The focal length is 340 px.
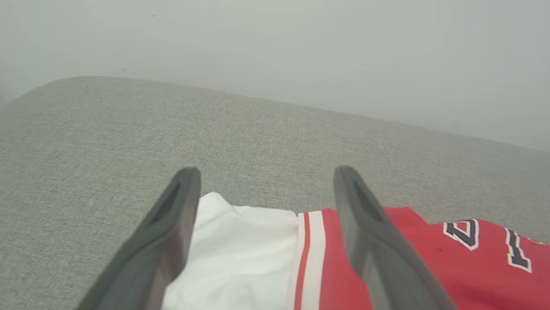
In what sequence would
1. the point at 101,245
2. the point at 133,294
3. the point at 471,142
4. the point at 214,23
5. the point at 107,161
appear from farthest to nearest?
the point at 214,23 > the point at 471,142 > the point at 107,161 > the point at 101,245 > the point at 133,294

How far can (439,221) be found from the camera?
0.954ft

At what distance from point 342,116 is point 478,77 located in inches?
11.71

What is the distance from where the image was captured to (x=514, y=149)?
44.1 centimetres

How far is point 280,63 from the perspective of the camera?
0.60 metres

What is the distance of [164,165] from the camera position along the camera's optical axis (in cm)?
31.1

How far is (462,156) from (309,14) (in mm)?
327

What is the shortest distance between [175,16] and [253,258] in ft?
1.67

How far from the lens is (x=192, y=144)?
34.3 cm

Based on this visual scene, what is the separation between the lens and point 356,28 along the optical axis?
0.56 m

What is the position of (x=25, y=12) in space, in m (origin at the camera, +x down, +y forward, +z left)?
(-0.266, 0.616, 0.465)

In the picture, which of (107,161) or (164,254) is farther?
(107,161)

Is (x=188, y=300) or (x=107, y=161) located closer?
(x=188, y=300)

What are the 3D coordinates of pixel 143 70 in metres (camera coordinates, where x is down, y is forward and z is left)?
(-0.162, 0.647, 0.252)

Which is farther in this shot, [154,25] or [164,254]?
[154,25]

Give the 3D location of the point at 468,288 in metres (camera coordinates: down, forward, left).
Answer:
(0.072, 0.179, -0.104)

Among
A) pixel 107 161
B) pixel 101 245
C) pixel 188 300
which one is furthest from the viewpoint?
pixel 107 161

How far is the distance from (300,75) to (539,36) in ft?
1.28

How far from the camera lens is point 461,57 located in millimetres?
559

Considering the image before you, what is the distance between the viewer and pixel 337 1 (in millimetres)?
538

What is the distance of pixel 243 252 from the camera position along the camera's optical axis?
0.21 m

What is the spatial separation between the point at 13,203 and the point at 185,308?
6.83 inches
